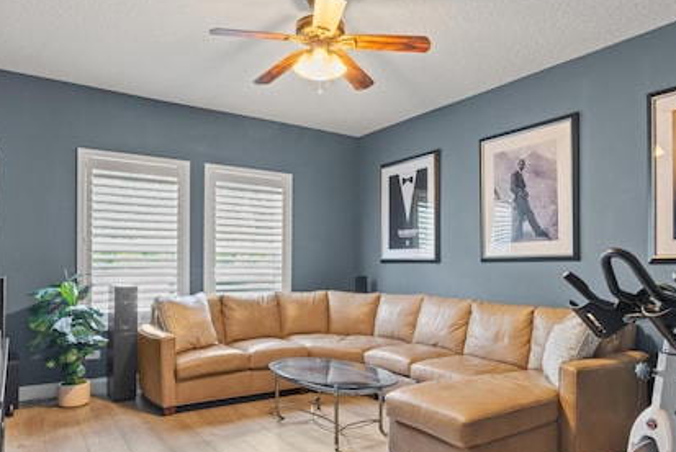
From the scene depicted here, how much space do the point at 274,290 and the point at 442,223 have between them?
2030 mm

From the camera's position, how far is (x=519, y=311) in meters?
3.72

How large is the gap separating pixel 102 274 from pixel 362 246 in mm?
2989

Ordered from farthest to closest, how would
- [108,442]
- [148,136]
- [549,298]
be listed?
[148,136]
[549,298]
[108,442]

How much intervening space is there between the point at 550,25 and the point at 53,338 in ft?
14.3

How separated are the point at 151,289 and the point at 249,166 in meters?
1.68

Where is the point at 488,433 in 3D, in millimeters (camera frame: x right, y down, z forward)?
(774, 1069, 2400)

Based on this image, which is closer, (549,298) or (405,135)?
(549,298)

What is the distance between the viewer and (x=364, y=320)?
507 cm

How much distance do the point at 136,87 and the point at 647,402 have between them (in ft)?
15.7

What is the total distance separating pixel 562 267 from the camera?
3.82m

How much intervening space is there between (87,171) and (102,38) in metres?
1.40

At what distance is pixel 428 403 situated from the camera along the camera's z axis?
8.46ft

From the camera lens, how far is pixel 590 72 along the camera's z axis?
147 inches

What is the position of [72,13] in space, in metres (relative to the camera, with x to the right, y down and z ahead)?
(-1.70, -1.34, 3.16)

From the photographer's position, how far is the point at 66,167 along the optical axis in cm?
435

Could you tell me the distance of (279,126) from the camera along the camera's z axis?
557 cm

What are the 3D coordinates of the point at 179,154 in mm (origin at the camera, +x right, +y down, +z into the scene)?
(-1612, -707, 4909)

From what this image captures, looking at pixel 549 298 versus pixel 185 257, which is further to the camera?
pixel 185 257

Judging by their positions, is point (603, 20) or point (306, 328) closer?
point (603, 20)

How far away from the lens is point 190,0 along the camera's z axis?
2993 millimetres

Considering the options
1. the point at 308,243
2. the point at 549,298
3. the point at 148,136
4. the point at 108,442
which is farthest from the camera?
the point at 308,243

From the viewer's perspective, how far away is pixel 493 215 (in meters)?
4.38
